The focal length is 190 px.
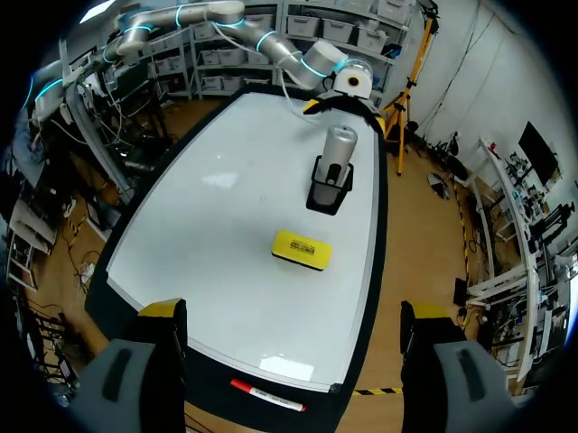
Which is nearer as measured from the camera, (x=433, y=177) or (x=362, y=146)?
(x=362, y=146)

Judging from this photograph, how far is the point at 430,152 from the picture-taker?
1996mm

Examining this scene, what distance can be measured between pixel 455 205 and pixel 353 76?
2165mm

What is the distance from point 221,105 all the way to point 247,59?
1.72 metres

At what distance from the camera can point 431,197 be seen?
159.0 cm

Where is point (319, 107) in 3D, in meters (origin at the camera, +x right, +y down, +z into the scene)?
(0.058, -0.259, 0.378)

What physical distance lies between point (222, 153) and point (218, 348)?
484 mm

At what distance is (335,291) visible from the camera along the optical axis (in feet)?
1.12

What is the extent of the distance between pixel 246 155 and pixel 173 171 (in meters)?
0.22

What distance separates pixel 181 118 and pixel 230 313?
97.84 inches

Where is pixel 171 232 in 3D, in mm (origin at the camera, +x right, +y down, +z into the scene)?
(-277, 26, 366)

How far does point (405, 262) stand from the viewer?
1224 mm

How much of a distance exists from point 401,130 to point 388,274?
4.341 feet

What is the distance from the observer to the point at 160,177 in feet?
1.44

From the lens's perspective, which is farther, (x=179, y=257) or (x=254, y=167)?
(x=254, y=167)

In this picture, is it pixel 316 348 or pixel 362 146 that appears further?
pixel 362 146

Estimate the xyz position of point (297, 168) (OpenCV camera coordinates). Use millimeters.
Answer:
(10, -138, 486)

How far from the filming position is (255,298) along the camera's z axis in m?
0.32

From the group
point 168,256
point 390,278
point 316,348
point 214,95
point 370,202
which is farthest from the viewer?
point 214,95

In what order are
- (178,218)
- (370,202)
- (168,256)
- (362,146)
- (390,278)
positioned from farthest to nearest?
(390,278) → (362,146) → (370,202) → (178,218) → (168,256)

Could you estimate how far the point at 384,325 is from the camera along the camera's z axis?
0.99 m

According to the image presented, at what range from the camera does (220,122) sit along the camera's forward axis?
571 mm

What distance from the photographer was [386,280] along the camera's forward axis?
3.767 feet
